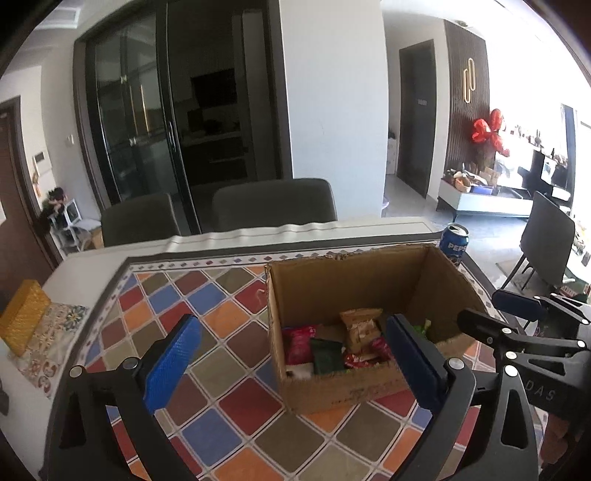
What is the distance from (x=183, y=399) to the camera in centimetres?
25.6

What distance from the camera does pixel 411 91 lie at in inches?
89.12

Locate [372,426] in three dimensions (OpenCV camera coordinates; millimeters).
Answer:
(102, 225, 216)

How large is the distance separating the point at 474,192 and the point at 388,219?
6.281 feet

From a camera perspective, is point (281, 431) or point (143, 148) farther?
point (143, 148)

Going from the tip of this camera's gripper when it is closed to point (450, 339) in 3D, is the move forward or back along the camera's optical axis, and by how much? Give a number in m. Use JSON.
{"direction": "forward", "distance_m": 0.027}

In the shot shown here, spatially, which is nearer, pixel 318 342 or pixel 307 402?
pixel 307 402

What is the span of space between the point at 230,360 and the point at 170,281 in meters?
0.27

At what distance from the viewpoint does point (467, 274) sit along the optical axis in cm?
41.5

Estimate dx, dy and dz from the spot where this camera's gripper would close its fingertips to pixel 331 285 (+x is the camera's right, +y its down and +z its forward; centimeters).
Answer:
(5.2, 1.0, 16.4)

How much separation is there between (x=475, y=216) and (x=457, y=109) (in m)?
1.27

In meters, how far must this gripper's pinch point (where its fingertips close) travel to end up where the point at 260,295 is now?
0.31

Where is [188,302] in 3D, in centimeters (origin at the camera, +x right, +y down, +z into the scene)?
(-21.2, 10.3, 42.0)

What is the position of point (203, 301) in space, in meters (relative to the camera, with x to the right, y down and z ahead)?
(-0.177, 0.099, 0.421)

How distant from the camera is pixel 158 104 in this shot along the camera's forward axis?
3.439 ft

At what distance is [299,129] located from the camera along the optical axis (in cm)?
112.9

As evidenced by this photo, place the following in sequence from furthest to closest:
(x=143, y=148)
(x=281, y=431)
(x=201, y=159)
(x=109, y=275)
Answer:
(x=201, y=159)
(x=143, y=148)
(x=109, y=275)
(x=281, y=431)

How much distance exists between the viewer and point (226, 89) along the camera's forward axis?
6.803 feet

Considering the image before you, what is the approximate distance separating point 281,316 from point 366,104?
125.6 cm

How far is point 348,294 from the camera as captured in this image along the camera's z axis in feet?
1.01

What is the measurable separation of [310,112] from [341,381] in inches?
49.52

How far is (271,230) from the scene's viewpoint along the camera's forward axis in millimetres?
624

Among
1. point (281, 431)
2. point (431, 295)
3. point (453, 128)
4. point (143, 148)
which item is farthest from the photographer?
point (453, 128)

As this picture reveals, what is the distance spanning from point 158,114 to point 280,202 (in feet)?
3.97

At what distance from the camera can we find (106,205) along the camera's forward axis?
1336 mm

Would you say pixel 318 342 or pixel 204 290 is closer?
pixel 318 342

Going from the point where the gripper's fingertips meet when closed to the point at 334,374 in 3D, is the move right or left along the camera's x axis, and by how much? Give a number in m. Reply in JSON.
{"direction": "right", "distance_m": 0.032}
